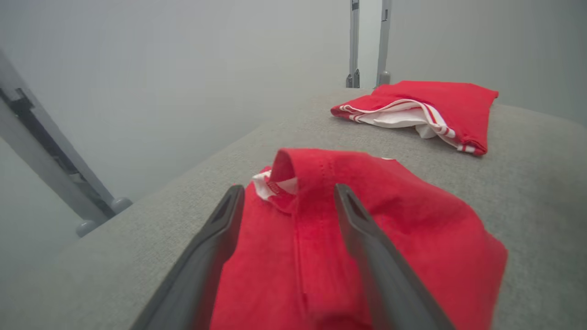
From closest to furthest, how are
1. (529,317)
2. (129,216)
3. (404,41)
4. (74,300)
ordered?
1. (529,317)
2. (74,300)
3. (129,216)
4. (404,41)

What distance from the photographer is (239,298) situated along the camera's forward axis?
149 millimetres

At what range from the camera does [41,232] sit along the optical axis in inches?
16.09

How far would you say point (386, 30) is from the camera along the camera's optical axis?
73.6 centimetres

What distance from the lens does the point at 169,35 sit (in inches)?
18.68

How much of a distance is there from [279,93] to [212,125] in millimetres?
277

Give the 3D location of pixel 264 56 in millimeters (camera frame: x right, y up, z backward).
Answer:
(-86, 360, -681)

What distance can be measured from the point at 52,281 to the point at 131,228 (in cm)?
7.3

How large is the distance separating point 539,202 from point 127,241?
39.2 centimetres

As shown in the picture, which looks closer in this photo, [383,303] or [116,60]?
[383,303]

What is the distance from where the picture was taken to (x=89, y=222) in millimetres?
474

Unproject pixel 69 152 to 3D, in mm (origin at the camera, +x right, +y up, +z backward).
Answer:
(-425, 43, -414)

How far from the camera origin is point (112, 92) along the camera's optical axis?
0.435 m

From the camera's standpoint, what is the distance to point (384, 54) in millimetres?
782

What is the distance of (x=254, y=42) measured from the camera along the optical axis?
0.637m

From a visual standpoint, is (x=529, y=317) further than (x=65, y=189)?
No

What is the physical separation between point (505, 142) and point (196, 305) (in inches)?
14.62

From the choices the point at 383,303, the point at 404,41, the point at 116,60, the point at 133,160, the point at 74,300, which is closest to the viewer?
the point at 383,303

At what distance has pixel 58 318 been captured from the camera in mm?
155

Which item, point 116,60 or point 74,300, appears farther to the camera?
point 116,60

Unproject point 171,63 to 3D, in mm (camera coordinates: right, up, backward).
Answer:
(-272, 250, -497)

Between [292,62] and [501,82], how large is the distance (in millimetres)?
633

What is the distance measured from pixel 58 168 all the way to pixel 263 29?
595 millimetres
